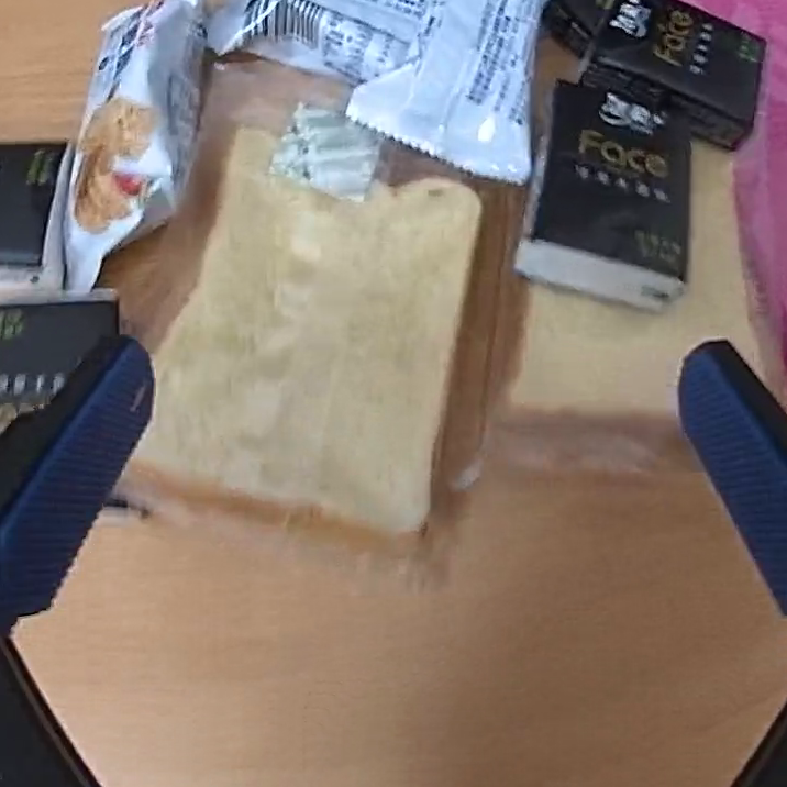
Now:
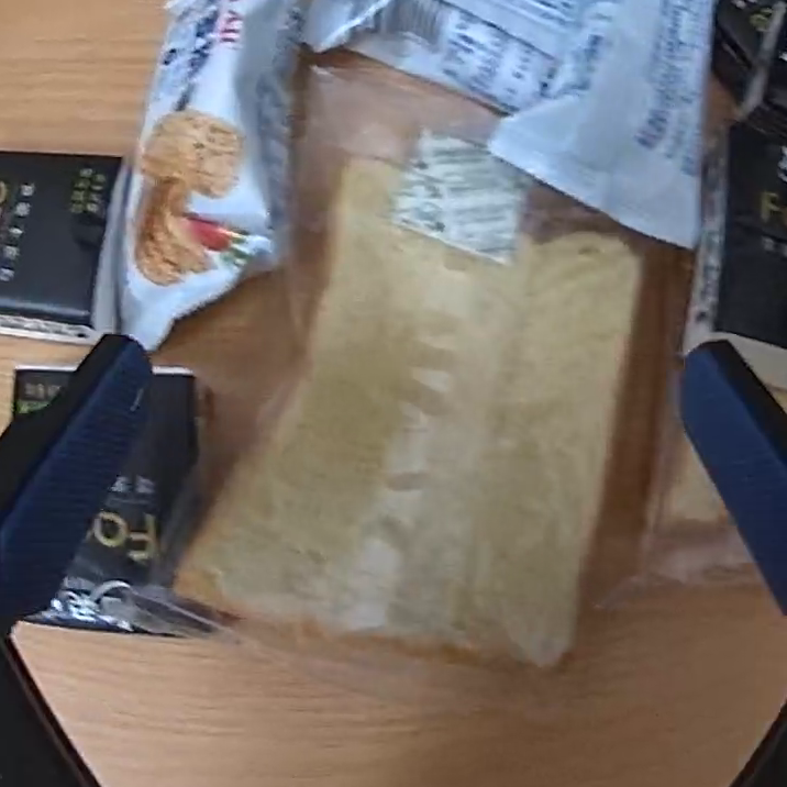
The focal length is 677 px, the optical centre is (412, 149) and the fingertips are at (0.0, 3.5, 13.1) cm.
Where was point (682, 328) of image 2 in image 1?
[514, 247]
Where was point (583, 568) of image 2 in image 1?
[434, 451]
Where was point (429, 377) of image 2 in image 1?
[299, 294]
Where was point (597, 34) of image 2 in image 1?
[433, 16]
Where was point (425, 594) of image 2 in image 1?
[296, 466]
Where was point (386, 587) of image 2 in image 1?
[263, 459]
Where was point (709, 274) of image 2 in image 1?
[534, 201]
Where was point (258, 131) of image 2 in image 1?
[167, 110]
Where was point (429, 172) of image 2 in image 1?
[301, 135]
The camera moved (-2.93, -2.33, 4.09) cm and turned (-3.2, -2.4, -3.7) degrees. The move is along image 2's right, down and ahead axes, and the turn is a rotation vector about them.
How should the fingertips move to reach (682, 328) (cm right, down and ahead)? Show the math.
Match in image 1: (514, 247)
Lens distortion: too large to triangulate
Depth ≈ 16.2 cm
Right of the camera ≈ 7.1 cm
Down from the camera ≈ 4.7 cm
From the fingertips = (right, down, depth) − fingertips = (7.1, 4.7, 16.2) − (0.0, 3.5, 13.1) = (7.1, 1.2, 3.1) cm
Between the fingers? no
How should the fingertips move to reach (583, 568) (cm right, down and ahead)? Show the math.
Match in image 1: (434, 451)
Lens distortion: too large to triangulate
Depth ≈ 12.4 cm
Right of the camera ≈ 3.7 cm
Down from the camera ≈ 9.2 cm
From the fingertips = (right, down, depth) − fingertips = (3.7, 9.2, 12.4) − (0.0, 3.5, 13.1) = (3.7, 5.7, -0.7) cm
Between the fingers? no
